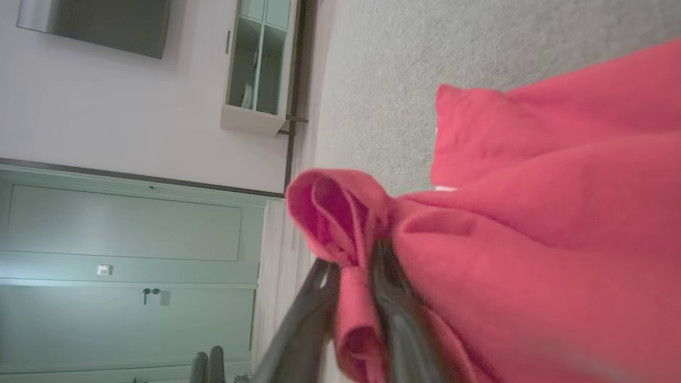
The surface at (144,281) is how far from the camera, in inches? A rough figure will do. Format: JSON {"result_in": 105}
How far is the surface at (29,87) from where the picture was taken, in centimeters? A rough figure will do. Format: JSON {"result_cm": 163}
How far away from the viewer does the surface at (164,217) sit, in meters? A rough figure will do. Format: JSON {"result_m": 2.77}
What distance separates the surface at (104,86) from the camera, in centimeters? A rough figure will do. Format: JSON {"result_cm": 178}
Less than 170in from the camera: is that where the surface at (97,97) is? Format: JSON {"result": true}
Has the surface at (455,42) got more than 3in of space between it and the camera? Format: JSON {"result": true}
